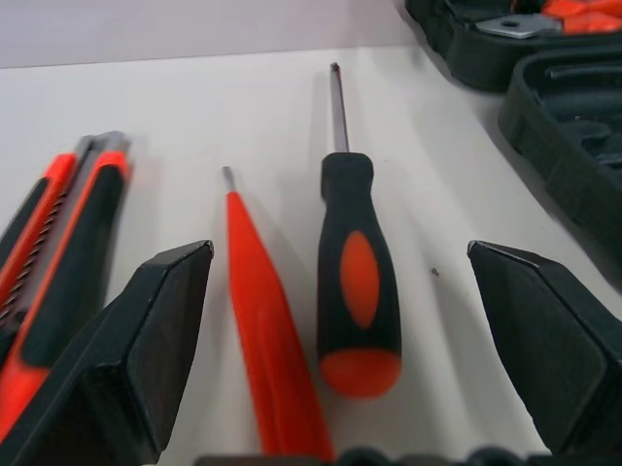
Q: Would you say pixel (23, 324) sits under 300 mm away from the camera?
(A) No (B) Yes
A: (B)
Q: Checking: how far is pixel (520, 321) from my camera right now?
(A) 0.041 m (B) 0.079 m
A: (B)
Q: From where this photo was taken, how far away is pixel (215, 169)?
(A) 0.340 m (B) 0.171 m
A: (B)
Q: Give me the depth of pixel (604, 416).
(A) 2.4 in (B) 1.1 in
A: (A)
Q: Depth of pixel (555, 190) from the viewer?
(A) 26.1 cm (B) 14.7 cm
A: (B)
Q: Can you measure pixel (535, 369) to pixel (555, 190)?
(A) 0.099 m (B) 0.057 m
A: (A)
